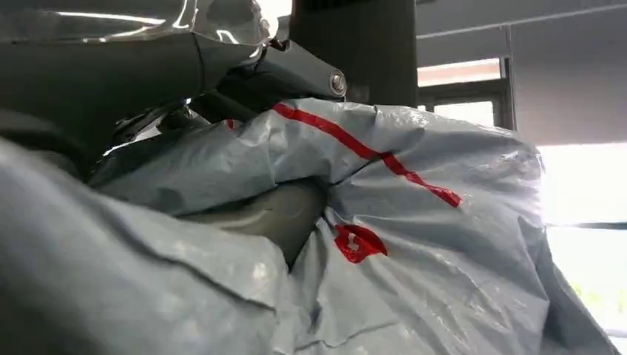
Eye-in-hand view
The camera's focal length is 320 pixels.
[request] i need the depth for the spot at (382, 91)
I need it in cm.
[reply] Looks like 31.9 centimetres.
